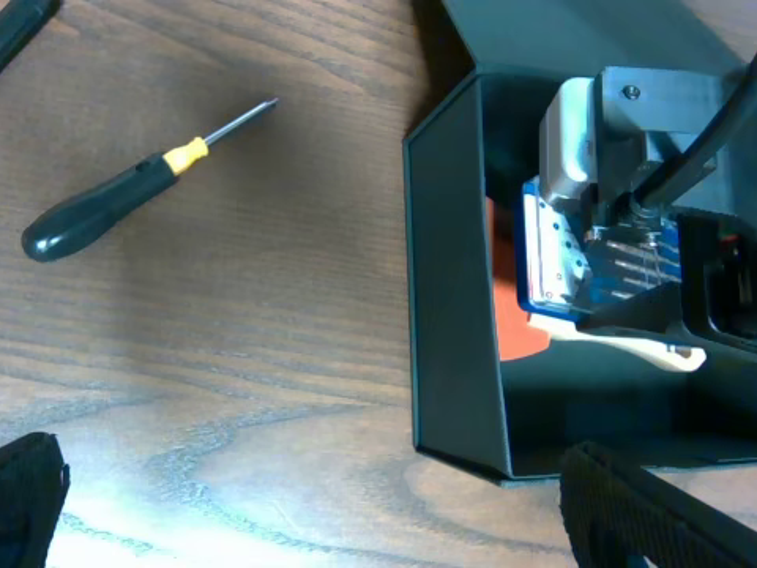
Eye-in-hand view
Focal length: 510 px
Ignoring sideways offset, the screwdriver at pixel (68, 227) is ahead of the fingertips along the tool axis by 15 centimetres.
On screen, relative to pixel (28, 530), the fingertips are higher.
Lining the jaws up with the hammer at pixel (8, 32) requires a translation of 15 centimetres left and 7 centimetres up.
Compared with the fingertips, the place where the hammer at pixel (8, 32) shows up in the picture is higher.
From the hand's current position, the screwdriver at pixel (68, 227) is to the left.
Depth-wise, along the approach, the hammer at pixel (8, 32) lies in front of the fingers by 21 centimetres.
